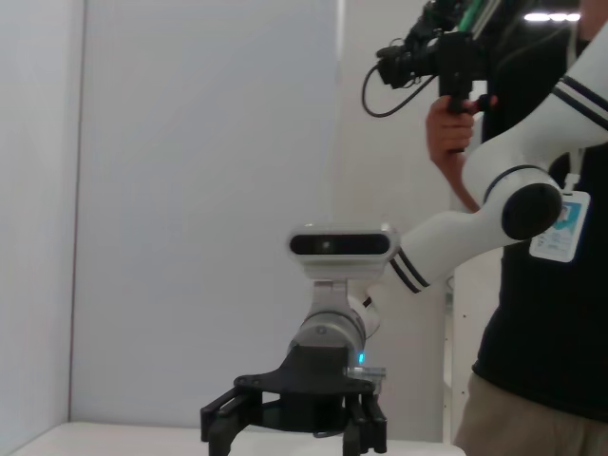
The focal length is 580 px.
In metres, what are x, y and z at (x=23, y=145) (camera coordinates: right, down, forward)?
(-0.343, -0.106, 0.731)

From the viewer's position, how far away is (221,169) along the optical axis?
0.833m

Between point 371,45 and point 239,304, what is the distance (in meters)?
0.927

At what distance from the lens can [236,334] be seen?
834 mm

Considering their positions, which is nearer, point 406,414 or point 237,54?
point 237,54

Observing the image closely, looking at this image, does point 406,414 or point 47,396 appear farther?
point 406,414

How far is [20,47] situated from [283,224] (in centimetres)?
40.0

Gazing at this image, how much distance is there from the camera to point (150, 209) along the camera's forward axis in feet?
2.774

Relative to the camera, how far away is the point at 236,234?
2.731 ft

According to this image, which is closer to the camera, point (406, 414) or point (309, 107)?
point (309, 107)

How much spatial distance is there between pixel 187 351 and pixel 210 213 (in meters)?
0.203

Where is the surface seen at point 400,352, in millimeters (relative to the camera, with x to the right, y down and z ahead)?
(286, 341, 1616)

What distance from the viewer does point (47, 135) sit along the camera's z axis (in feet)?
2.573

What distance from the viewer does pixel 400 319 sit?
161.0 cm

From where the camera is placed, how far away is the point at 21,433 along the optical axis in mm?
745

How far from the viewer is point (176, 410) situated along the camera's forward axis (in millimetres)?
844

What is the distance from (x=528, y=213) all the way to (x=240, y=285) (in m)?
0.412

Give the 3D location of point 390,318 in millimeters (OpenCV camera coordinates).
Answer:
(259, 246, 1610)

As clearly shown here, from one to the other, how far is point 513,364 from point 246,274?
440 mm

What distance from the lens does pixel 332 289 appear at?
0.500 meters

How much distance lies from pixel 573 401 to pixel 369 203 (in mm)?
782
